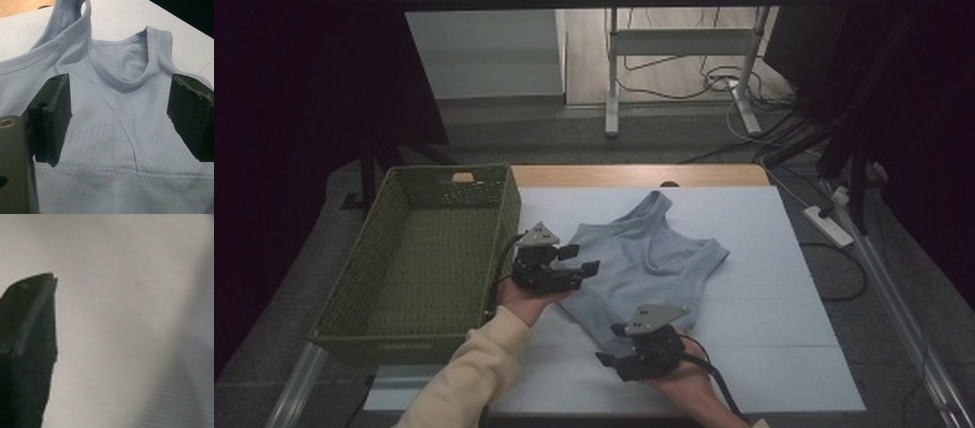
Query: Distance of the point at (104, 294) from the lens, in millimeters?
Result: 175mm
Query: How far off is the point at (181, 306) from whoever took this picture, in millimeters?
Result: 168mm
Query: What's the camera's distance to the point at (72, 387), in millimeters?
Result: 158mm
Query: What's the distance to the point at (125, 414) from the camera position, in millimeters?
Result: 150mm
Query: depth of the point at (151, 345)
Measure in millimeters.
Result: 161mm
